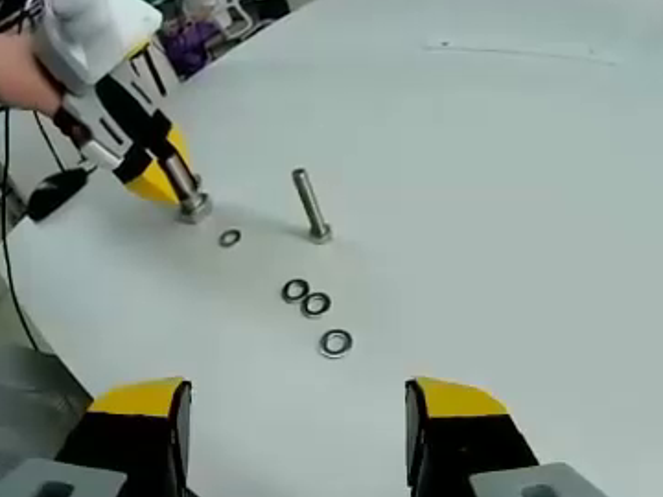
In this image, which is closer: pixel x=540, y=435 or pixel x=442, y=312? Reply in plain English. Between pixel x=540, y=435 and pixel x=442, y=312, the one closer to the camera is pixel x=540, y=435.
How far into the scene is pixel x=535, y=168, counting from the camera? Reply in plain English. Along the camera's viewing axis, pixel x=535, y=168 is 28.4 centimeters out.
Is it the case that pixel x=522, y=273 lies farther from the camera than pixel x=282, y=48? nope
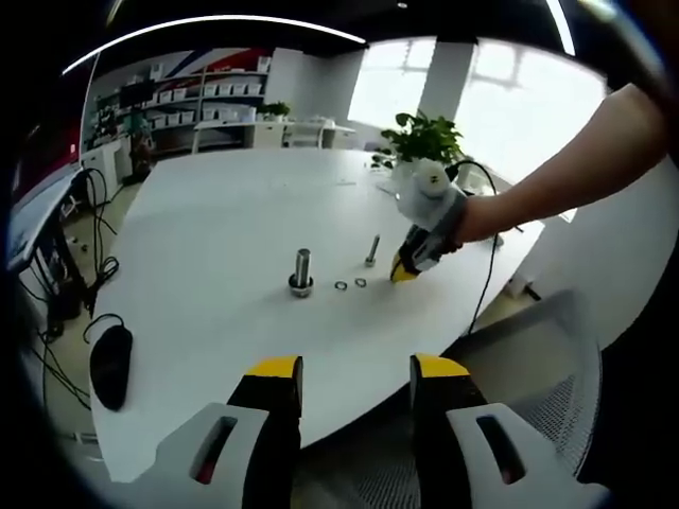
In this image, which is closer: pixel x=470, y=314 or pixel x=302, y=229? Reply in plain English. Between pixel x=470, y=314 and pixel x=302, y=229, the one closer to the camera is pixel x=470, y=314.
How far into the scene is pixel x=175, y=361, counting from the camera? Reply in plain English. Along the camera's viewing axis, pixel x=175, y=361 is 17.4 centimeters out.
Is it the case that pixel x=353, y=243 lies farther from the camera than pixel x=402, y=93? nope
